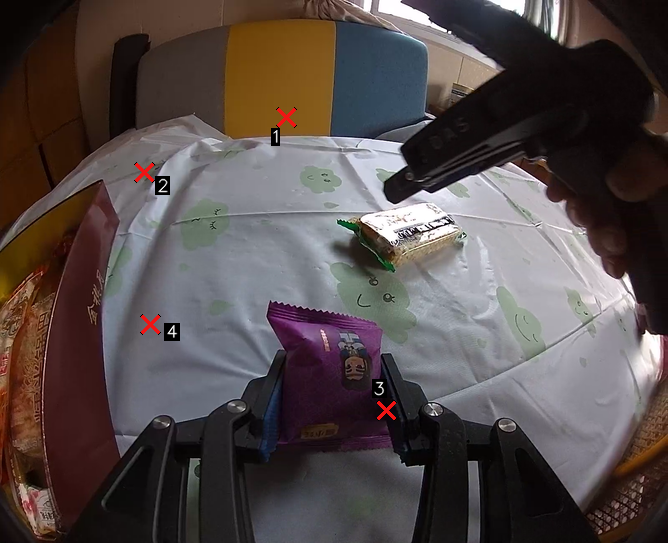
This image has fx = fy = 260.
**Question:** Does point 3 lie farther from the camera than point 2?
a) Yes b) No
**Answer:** b)

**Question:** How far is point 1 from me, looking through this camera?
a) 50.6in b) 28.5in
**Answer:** b)

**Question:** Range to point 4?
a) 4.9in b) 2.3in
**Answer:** a)

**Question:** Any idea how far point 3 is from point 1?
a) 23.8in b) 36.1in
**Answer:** b)

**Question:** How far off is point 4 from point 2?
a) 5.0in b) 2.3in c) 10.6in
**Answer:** c)

